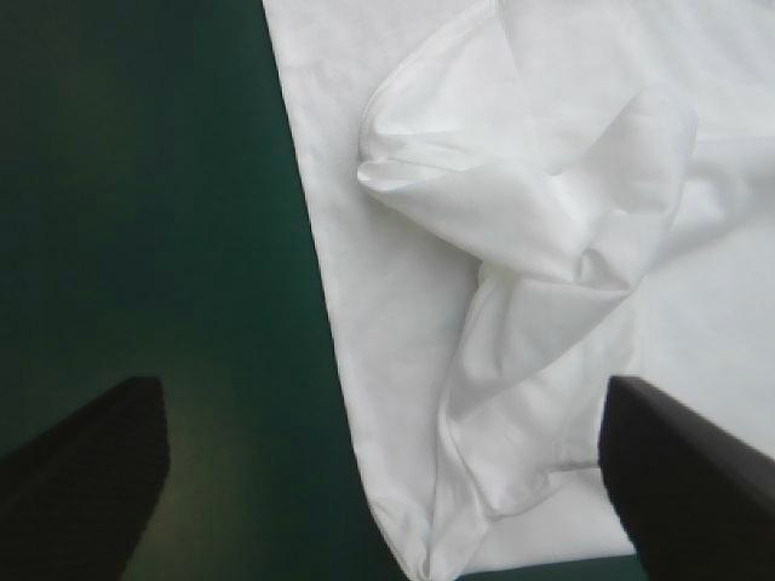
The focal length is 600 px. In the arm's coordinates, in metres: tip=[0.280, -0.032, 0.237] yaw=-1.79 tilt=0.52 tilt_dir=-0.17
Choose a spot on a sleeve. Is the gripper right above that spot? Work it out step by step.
Sleeve: at (534, 206)
Spot straight below the gripper: (398, 382)
Error right in the image: about 0.060 m
Error up in the image: about 0.073 m
Image right, in the arm's axes = (cos(yaw), sin(yaw)) = (cos(-1.79), sin(-1.79)) = (-0.217, -0.976)
Image up, in the arm's axes = (-sin(yaw), cos(yaw)) = (0.976, -0.217)
Move = error right * image right + error up * image up = 0.060 * (-0.217, -0.976) + 0.073 * (0.976, -0.217) = (0.058, -0.074) m
Target = tip + move = (0.280, -0.032) + (0.058, -0.074) = (0.338, -0.106) m
Distance to move = sqrt(0.058^2 + (-0.074)^2) = 0.094 m
Lined up (within 0.02 m)? 0.094 >= 0.02, so no
